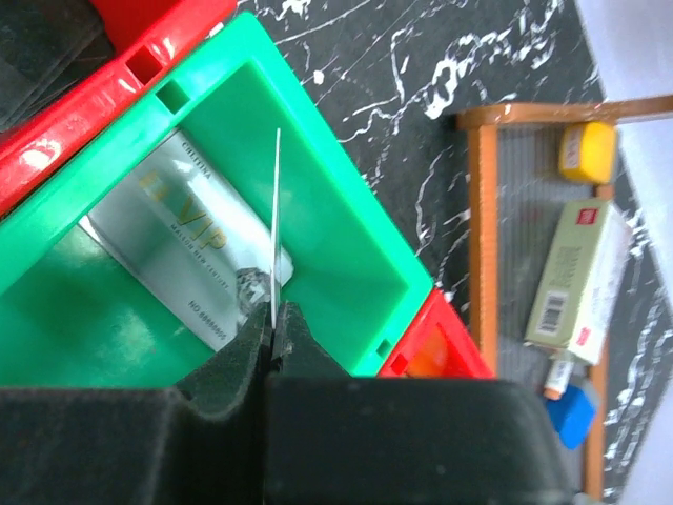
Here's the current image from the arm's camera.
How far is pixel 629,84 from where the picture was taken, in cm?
43.1 cm.

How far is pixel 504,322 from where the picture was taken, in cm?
33.3 cm.

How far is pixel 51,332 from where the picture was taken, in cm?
16.6 cm.

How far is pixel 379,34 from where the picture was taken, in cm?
25.6 cm.

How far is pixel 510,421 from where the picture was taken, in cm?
3.3 cm.

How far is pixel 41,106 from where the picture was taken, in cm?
14.4 cm.

